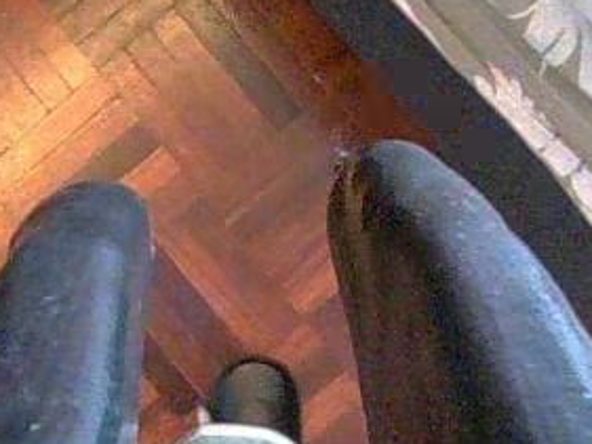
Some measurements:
<question>Now find how far pixel column 123, row 87 is from pixel column 435, row 19. Give it in centimeters. No need to be exact. Answer in a sentence.</question>
<answer>I get 31cm.</answer>
<question>What's the distance to pixel column 578, row 365 from the camera position? Give it in centimeters. No need to be exact. Tell me briefly.</question>
<answer>Looks like 6cm.</answer>
<question>If I drew a straight line from pixel column 578, row 365 to pixel column 64, row 365, how long would it be? Give it in centimeters. No need to be exact. Tell me briefly.</question>
<answer>Best guess: 4cm.</answer>
